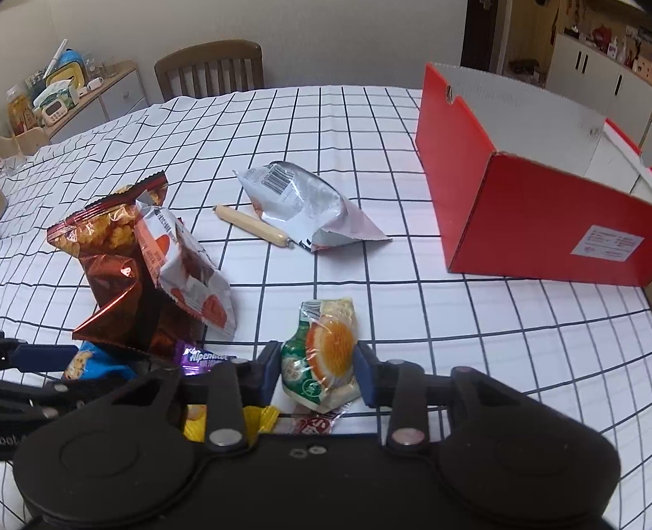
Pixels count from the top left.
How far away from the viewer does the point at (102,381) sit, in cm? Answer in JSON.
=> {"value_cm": 12.2}
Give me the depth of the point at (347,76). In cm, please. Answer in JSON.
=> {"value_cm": 104.7}
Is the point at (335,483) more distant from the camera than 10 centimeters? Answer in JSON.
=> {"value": false}
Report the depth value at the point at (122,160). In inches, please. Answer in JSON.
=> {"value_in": 14.7}
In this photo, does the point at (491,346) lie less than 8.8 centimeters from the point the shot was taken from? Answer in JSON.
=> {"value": false}
